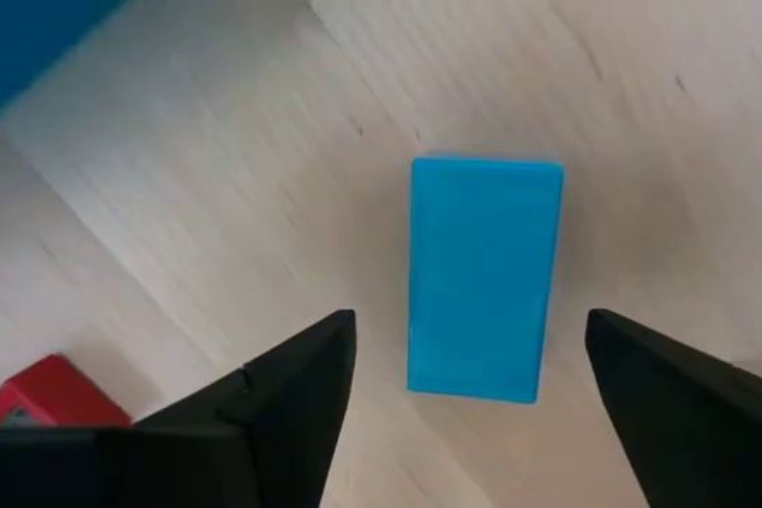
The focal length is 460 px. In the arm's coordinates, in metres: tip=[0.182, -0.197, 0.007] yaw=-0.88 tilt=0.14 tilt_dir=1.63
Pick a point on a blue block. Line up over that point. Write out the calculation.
Blue block: pixel (483, 275)
Where the gripper would land: (479, 327)
Offset right in the image ≈ 0.000 m
Offset up in the image ≈ 0.013 m
Image right, in the arm's axes = (cos(yaw), sin(yaw)) = (cos(-0.88), sin(-0.88)) = (0.637, -0.771)
Image up, in the arm's axes = (-sin(yaw), cos(yaw)) = (0.771, 0.637)
Move = offset right × image right + offset up × image up = 0.000 × (0.637, -0.771) + 0.013 × (0.771, 0.637) = (0.010, 0.008) m
New position = tip + move = (0.182, -0.197) + (0.010, 0.008) = (0.192, -0.189) m
Length of the move = √(0.010² + 0.008²) = 0.013 m
Lined up before moving (within 0.02 m)? 0.013 < 0.02, so yes
